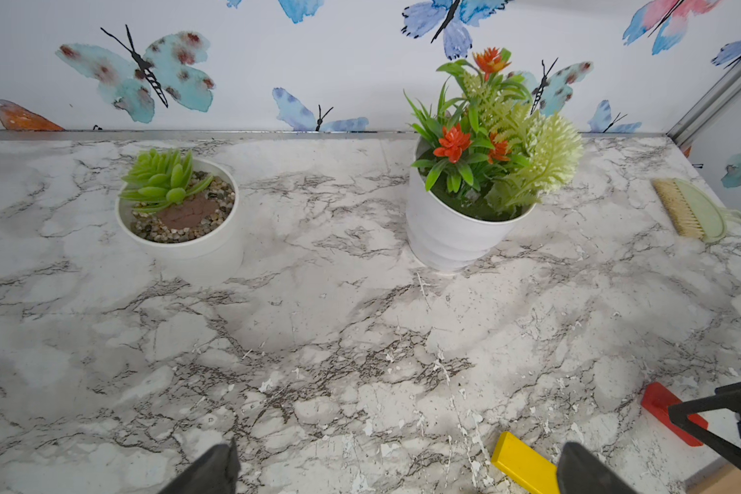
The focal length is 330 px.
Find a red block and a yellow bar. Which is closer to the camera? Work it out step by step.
Red block: pixel (657, 397), depth ≈ 35.8 cm
Yellow bar: pixel (518, 461), depth ≈ 30.0 cm
Depths: 30.0 < 35.8
Closer: yellow bar
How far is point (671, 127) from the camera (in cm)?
65.2
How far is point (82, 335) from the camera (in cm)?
29.4
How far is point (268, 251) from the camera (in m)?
0.368
